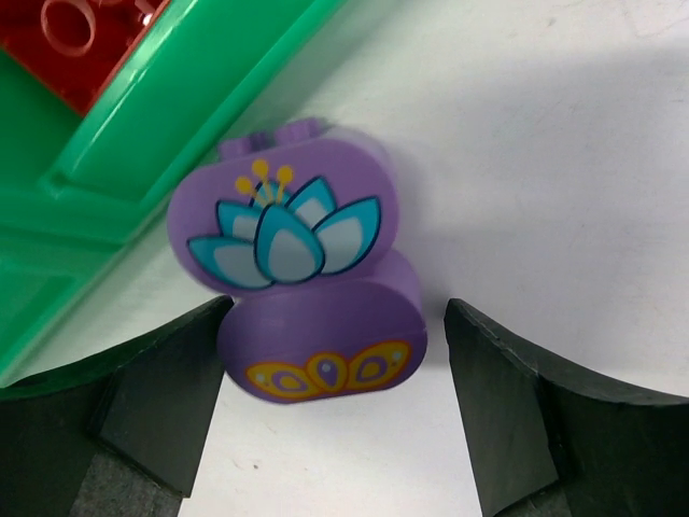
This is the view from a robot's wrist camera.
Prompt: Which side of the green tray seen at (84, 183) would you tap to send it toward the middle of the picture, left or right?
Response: left

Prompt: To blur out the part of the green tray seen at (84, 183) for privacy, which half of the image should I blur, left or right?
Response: left

